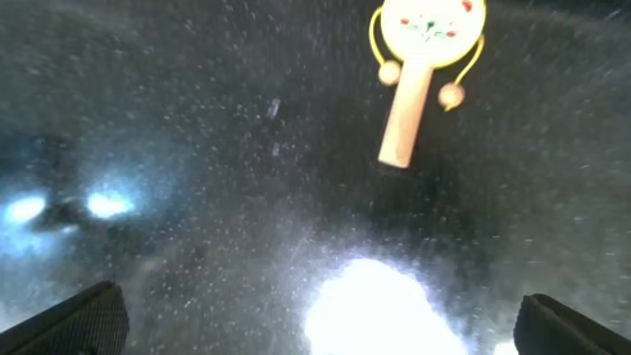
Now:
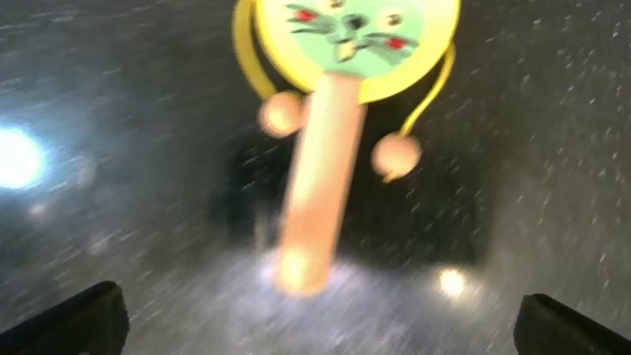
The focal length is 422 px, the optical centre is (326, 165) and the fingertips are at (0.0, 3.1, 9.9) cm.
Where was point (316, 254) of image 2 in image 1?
[403, 140]
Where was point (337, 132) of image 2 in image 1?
[417, 84]
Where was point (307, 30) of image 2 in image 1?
[406, 28]
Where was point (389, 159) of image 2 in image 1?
[447, 97]
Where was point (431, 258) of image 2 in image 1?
[473, 163]
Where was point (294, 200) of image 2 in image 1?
[394, 111]
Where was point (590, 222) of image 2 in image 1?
[573, 143]
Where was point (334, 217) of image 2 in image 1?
[414, 127]
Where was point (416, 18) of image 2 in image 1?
[463, 21]
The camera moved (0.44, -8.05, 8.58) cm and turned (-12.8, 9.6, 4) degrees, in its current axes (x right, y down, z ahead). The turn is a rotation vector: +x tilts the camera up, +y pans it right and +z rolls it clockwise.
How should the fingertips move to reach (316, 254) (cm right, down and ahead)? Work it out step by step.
Same point in image 1: (403, 140)
Lens distortion: small
With the camera's turn undone = (403, 140) rotated by (12.8, -9.6, -4) degrees = (328, 41)
Parallax in y = 41 - 254 = -213 px
Pixels from centre = 41 - 165 = -124 px
Depth = (focal length * move down - pixels from centre * move ahead) / parallax = (422 * (-8.05) - (-124) * 8.58) / (-213) = (-3397.1 - (-1063.92)) / (-213) = -2333.18 / (-213) = 11.0 cm
Right of the camera = (x - centre x) * depth / focal length = (316 - 326) * 11.0 / 422 = -0.3 cm
Down from the camera = (y - centre y) * depth / focal length = (254 - 165) * 11.0 / 422 = 2.3 cm
From the fingertips = (right, down, depth) - fingertips = (-0.3, 2.3, 11.0) - (0.0, 3.1, 9.9) = (-0.3, -0.8, 1.1) cm
Would the fingertips close on that exact spot? maybe
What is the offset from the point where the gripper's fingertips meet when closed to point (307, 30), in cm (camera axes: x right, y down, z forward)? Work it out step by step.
Same point in image 1: (406, 28)
Lens distortion: small
With the camera's turn undone = (406, 28) rotated by (12.8, -9.6, -4) degrees = (325, -86)
Parallax in y = -86 - 30 = -116 px
Pixels from centre = -86 - 165 = -251 px
Depth = (focal length * move down - pixels from centre * move ahead) / parallax = (422 * (-8.05) - (-251) * 8.58) / (-116) = (-3397.1 - (-2153.58)) / (-116) = -1243.52 / (-116) = 10.7 cm
Right of the camera = (x - centre x) * depth / focal length = (307 - 326) * 10.7 / 422 = -0.5 cm
Down from the camera = (y - centre y) * depth / focal length = (30 - 165) * 10.7 / 422 = -3.4 cm
From the fingertips = (right, down, depth) - fingertips = (-0.5, -3.4, 10.7) - (0.0, 3.1, 9.9) = (-0.5, -6.5, 0.8) cm
Would the fingertips close on that exact spot? no
